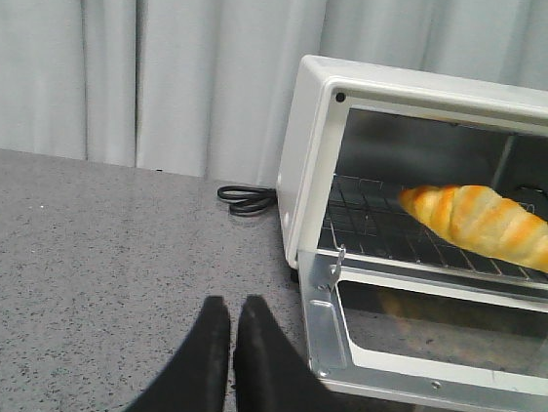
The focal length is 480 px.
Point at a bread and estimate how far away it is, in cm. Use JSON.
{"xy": [482, 223], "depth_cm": 41.1}
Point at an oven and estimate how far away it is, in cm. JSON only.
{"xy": [421, 321], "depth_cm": 44.4}
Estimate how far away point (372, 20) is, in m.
0.650
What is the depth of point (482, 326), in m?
0.451
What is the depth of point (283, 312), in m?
0.427
